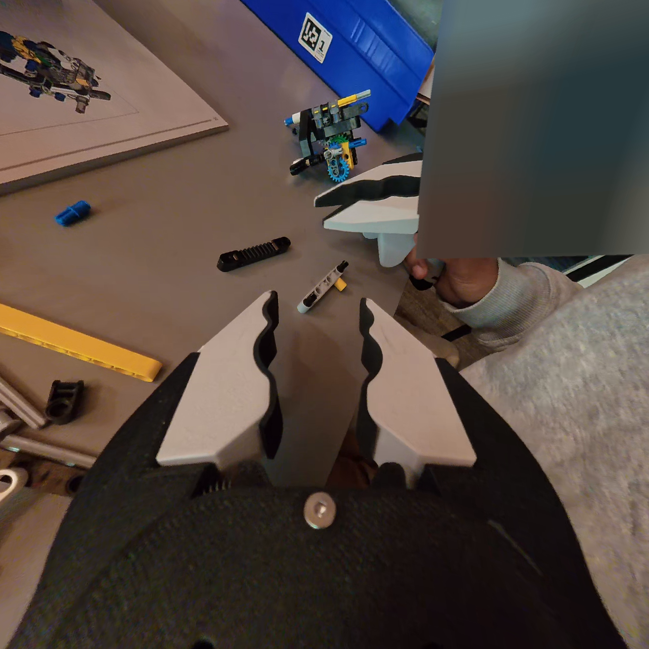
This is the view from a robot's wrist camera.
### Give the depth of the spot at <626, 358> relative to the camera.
161 mm

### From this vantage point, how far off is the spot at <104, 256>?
133 mm

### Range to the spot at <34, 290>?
113 mm

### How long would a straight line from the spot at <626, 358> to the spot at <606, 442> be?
52 mm

